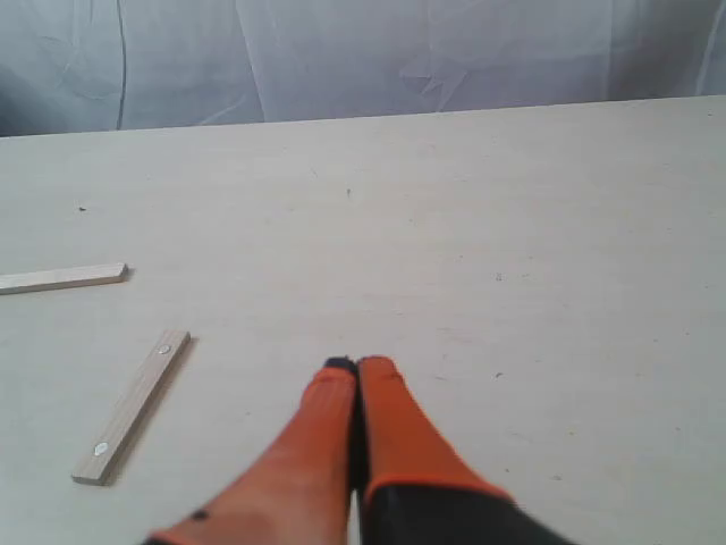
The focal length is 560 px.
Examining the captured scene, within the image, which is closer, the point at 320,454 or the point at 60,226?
the point at 320,454

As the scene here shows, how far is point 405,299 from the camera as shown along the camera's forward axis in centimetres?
39.8

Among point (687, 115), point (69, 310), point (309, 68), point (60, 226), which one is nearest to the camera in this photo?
point (69, 310)

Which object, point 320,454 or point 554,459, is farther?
point 554,459

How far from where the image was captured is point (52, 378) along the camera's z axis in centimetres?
37.0

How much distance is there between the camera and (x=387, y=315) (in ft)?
1.269

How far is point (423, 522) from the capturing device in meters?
0.062

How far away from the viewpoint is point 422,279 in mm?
414

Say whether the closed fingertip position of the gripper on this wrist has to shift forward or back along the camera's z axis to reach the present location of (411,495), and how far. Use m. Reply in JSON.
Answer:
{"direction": "back", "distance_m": 0.051}

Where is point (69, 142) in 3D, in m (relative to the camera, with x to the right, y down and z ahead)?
(-0.366, -0.134, 0.708)

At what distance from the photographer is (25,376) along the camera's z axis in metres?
0.374

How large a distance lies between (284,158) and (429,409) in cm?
36.6

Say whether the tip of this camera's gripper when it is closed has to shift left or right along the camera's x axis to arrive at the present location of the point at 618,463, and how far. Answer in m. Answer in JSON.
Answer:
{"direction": "right", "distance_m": 0.129}

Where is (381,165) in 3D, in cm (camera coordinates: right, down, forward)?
(2.1, -8.6, 57.2)

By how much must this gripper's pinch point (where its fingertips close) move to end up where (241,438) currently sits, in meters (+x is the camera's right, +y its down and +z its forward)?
(-0.067, 0.075, 0.197)

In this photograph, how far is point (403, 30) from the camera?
2.367 feet

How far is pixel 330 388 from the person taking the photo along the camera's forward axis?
0.099m

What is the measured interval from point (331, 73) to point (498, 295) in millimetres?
486

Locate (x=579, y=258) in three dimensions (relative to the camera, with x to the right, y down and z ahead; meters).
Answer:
(0.161, 0.006, 0.417)

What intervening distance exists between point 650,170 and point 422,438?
504mm

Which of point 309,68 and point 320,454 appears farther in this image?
point 309,68

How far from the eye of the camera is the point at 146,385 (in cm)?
35.7

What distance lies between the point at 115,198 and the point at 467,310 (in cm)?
38.5

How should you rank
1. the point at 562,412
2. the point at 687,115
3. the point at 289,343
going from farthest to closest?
the point at 687,115
the point at 289,343
the point at 562,412

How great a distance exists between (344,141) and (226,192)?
0.151 metres

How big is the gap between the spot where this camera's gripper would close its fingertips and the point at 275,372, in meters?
0.245

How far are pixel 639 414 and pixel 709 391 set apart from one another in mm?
45
